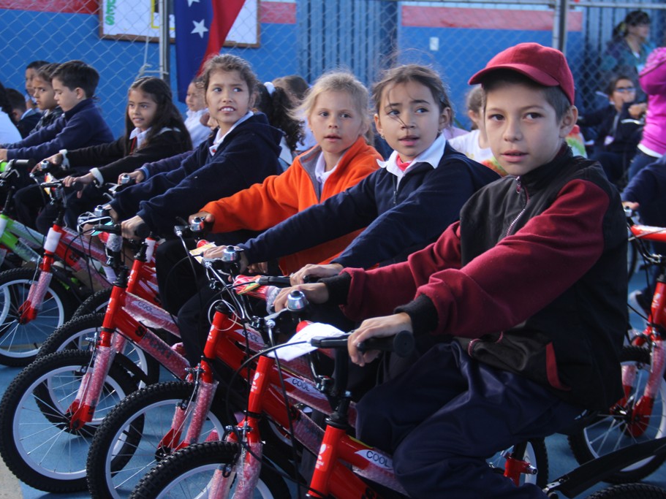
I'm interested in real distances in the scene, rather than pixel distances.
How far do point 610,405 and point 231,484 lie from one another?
0.98 m

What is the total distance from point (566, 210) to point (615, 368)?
1.29 feet

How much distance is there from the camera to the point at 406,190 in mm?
2596

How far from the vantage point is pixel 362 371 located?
2298 millimetres

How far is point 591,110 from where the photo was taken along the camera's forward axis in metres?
7.86

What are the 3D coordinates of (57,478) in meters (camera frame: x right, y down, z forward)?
(-1.03, 0.86, 2.95)

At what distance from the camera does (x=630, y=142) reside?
23.2 ft

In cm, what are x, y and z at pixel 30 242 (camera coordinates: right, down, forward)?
(-189, -5, 493)

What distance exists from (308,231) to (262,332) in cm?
54

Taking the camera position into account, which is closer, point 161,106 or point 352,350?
point 352,350

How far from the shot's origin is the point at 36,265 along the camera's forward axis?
200 inches

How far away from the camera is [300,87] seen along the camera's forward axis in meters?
5.16

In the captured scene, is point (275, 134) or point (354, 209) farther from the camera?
point (275, 134)

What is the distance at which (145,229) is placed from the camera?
3144 mm

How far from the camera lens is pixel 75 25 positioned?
677 centimetres

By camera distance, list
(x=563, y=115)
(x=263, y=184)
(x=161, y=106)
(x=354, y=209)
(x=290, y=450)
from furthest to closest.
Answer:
1. (x=161, y=106)
2. (x=263, y=184)
3. (x=354, y=209)
4. (x=290, y=450)
5. (x=563, y=115)

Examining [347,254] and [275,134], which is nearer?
[347,254]

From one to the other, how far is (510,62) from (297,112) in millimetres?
1740

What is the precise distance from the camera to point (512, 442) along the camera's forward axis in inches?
71.9

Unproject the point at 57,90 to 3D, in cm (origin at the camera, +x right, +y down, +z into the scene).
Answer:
(-194, -112, 553)

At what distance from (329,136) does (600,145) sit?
535 centimetres

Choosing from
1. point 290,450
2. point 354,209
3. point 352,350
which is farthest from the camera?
point 354,209

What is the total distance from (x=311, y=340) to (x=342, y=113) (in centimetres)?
159
